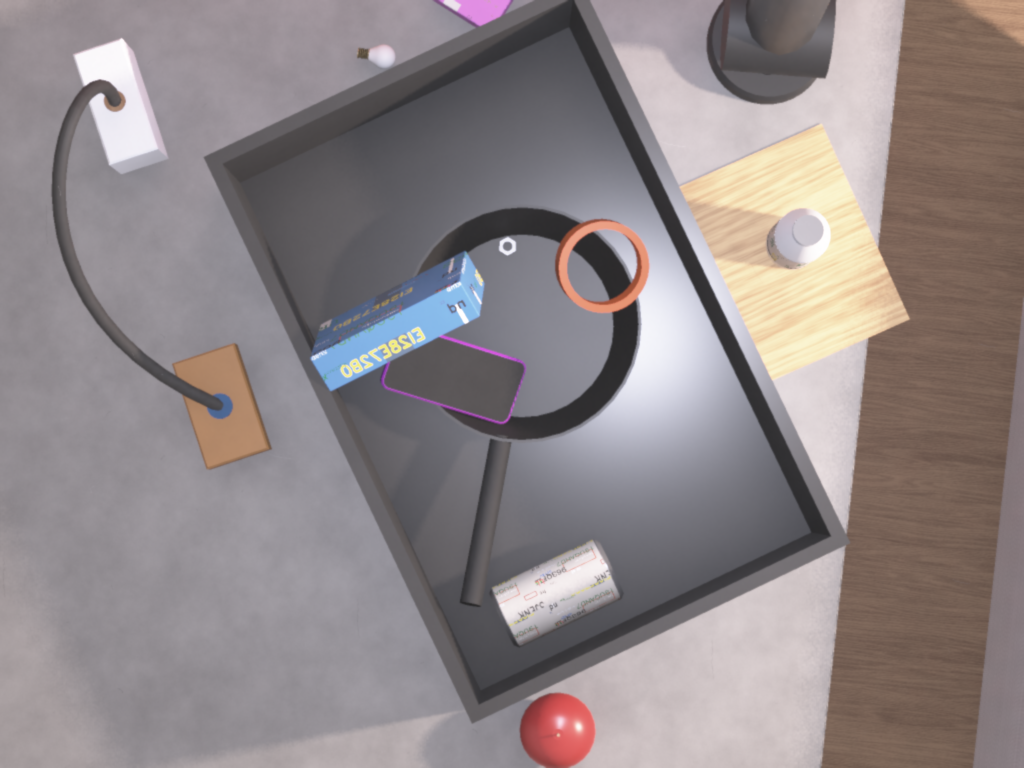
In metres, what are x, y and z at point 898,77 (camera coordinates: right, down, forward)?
(0.513, -0.407, 3.478)

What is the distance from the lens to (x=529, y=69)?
268.5 centimetres

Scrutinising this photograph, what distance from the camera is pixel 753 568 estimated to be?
2.56 metres

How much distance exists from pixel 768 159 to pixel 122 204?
2.174 ft

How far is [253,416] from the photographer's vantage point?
263.8 cm

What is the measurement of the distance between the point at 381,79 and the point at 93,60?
30.4 centimetres

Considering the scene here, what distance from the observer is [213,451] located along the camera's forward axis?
8.651ft

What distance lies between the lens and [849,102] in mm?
2687

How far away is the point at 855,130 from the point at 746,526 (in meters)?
0.42

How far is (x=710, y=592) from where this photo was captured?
8.264 ft

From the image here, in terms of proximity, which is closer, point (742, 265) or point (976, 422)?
point (742, 265)

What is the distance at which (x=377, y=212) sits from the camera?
268.0 centimetres

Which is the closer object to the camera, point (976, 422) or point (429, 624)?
point (429, 624)

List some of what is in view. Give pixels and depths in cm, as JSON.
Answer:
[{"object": "phone", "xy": [458, 378], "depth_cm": 262.4}, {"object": "box", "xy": [398, 321], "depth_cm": 247.8}]

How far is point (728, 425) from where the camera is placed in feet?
8.77

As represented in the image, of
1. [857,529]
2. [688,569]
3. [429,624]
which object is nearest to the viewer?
[429,624]

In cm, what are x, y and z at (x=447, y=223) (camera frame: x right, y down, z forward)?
(-6.6, -16.4, 268.0)

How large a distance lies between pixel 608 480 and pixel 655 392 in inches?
4.01
